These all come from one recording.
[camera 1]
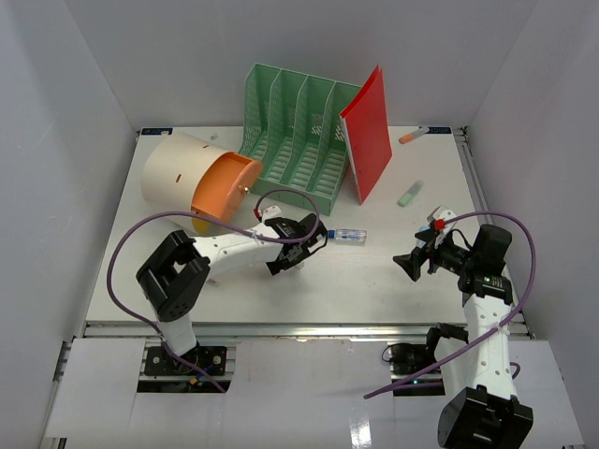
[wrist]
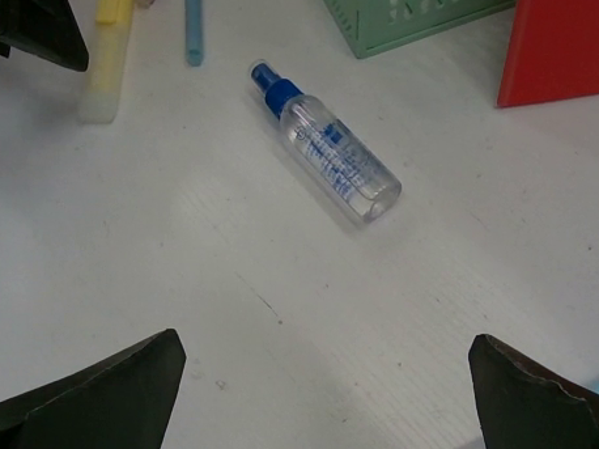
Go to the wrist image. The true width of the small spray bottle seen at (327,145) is 0.037m.
